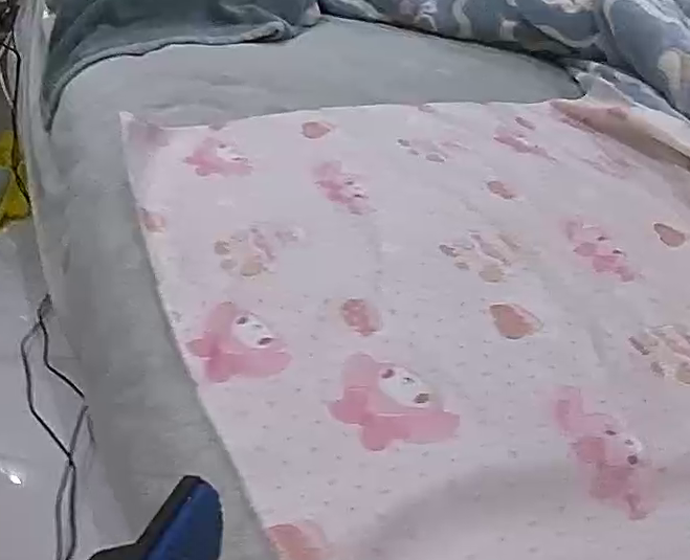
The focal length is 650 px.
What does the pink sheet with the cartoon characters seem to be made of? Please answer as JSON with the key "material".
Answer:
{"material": "fabric"}
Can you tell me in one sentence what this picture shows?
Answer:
A pale pink sheet printed with pink cartoon characters lies over a grey-covered bed, with blue-grey bedding at the far end and dark cables on the shiny floor to the left.
The surface at (626, 524) is how far from the camera?
Answer:
24.4 centimeters
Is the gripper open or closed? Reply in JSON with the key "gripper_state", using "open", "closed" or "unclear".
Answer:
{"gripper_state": "unclear"}
